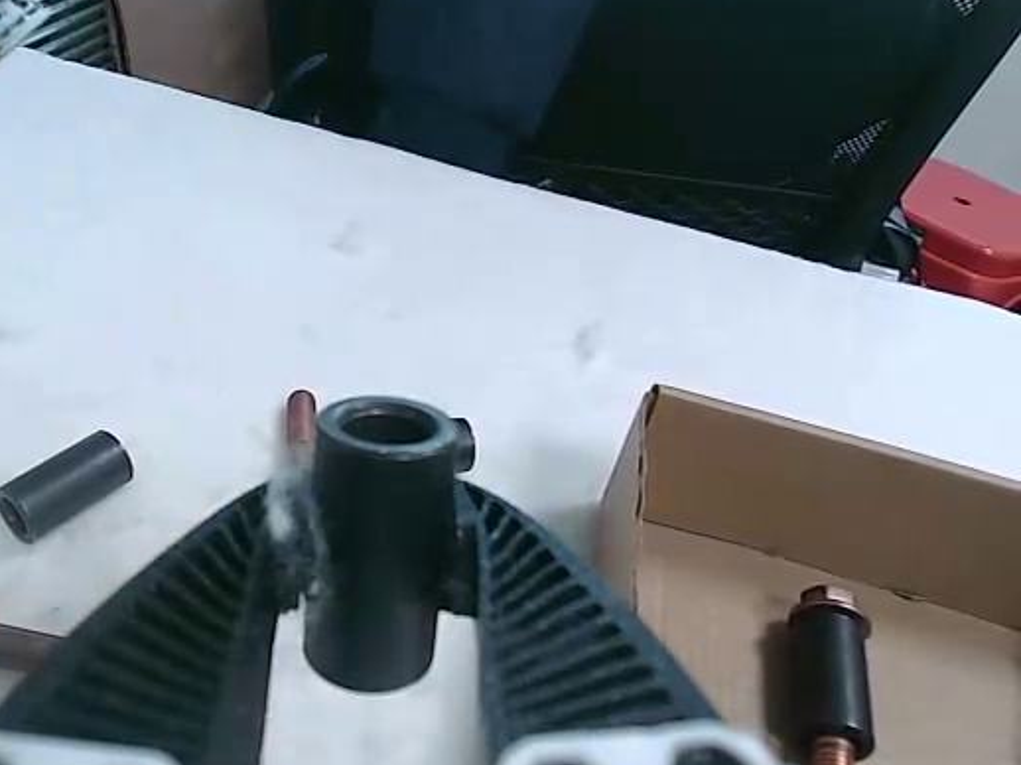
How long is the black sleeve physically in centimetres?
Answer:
4.1
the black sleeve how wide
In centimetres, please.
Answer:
1.9
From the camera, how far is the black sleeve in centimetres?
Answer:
11.5
